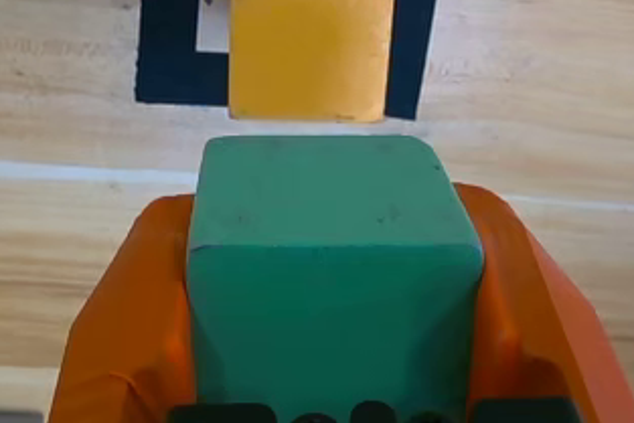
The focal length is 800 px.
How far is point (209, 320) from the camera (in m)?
0.114
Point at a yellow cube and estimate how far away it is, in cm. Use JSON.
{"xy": [308, 15], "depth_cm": 19.7}
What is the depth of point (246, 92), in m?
0.205
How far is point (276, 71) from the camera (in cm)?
20.2
